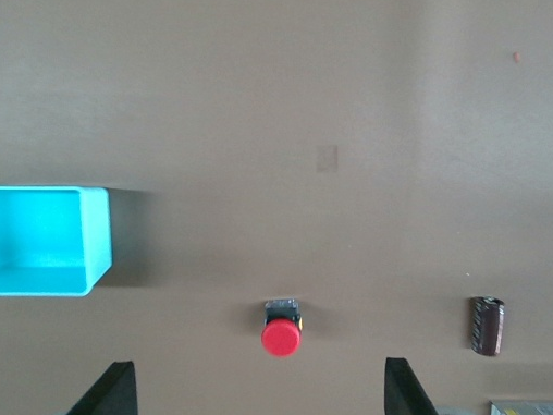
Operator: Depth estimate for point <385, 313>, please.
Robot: ~48.8cm
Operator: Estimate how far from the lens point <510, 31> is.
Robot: ~44.1cm
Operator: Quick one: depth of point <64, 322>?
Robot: ~50.1cm
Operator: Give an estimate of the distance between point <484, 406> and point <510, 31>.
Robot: ~43.6cm
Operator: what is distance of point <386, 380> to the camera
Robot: ~14.1cm
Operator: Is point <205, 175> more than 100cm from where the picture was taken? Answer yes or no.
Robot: no
